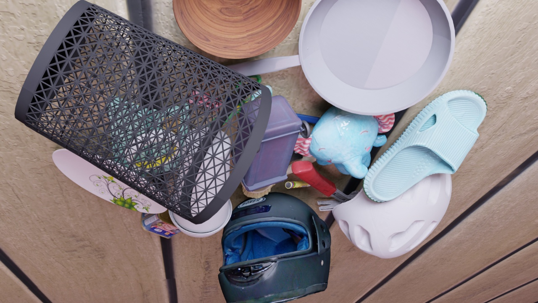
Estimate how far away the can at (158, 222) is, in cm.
92.5
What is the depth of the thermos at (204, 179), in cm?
75.4
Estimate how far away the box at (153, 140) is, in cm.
68.9
